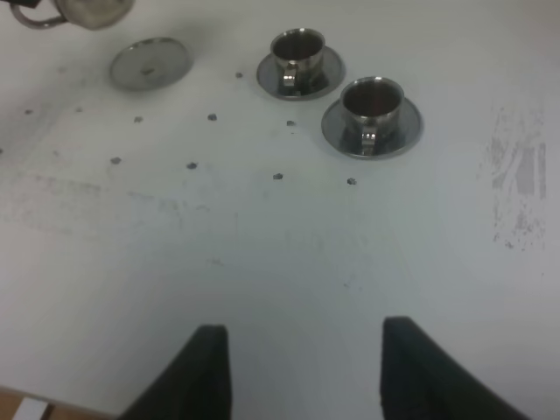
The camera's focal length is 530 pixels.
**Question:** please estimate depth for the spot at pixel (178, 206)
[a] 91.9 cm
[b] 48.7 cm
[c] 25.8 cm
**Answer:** b

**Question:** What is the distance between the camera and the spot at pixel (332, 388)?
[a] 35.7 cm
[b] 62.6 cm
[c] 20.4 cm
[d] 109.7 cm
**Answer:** a

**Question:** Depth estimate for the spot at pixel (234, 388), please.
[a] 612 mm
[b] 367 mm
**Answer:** b

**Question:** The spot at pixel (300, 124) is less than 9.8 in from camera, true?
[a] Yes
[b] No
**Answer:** b

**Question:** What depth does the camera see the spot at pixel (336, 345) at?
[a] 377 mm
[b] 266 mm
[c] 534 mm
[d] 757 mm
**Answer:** a

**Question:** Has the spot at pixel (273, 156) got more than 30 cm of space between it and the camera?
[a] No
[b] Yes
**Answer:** b

